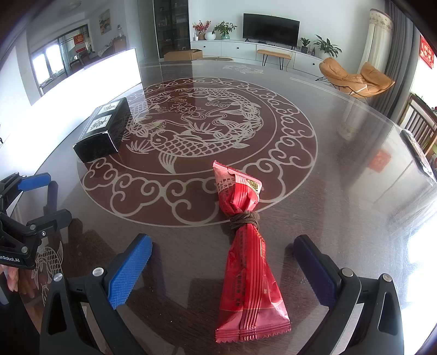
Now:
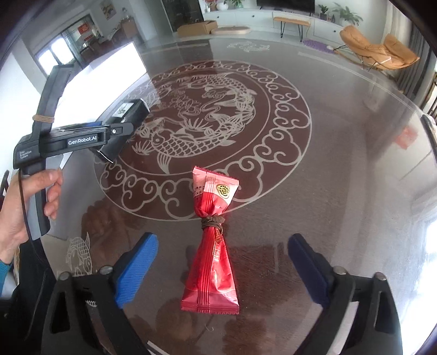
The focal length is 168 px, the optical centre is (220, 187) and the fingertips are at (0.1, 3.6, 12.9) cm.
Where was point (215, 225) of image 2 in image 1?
[253, 221]
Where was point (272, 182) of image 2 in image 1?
[293, 183]
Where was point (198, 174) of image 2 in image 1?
[220, 168]
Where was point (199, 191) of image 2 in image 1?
[228, 183]
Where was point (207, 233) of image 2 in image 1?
[248, 231]
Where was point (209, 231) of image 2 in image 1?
[249, 228]
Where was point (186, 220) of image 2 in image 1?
[201, 225]
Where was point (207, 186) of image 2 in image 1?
[238, 177]
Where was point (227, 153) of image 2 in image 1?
[243, 154]
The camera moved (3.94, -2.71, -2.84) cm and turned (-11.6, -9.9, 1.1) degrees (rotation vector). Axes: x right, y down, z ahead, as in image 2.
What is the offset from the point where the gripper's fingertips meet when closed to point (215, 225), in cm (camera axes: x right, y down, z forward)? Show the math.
In image 1: (253, 221)
Lens distortion: small
Corrected for the turn = (253, 221) rotated by (11.6, 9.9, -1.1) degrees = (284, 186)
Shift in x = 284 − 215 = 69 px
Pixels from centre = 284 − 220 = 64 px
Depth = (focal length × move right − pixels from centre × move ahead) / shift = (168 × 3.94 − 64 × (-2.84)) / 69 = (661.92 − (-181.76)) / 69 = 843.68 / 69 = 12.2 cm
Right of the camera = (x − centre x) × depth / focal length = (215 − 220) × 12.2 / 168 = -0.4 cm
Down from the camera = (y − centre y) × depth / focal length = (225 − 187) × 12.2 / 168 = 2.8 cm
From the fingertips = (right, down, depth) − fingertips = (-0.4, 2.8, 12.2) − (0.1, 3.6, 12.9) = (-0.5, -0.8, -0.7) cm
Between the fingers? maybe
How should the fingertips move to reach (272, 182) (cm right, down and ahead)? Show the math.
In image 1: (293, 183)
Lens distortion: small
Corrected for the turn = (293, 183) rotated by (11.6, 9.9, -1.1) degrees = (333, 144)
Shift in x = 333 − 272 = 61 px
Pixels from centre = 333 − 220 = 113 px
Depth = (focal length × move right − pixels from centre × move ahead) / shift = (168 × 3.94 − 113 × (-2.84)) / 61 = (661.92 − (-320.92)) / 61 = 982.84 / 61 = 16.1 cm
Right of the camera = (x − centre x) × depth / focal length = (272 − 220) × 16.1 / 168 = 5.0 cm
Down from the camera = (y − centre y) × depth / focal length = (182 − 187) × 16.1 / 168 = -0.5 cm
From the fingertips = (right, down, depth) − fingertips = (5.0, -0.5, 16.1) − (0.1, 3.6, 12.9) = (4.9, -4.1, 3.2) cm
Between the fingers? no
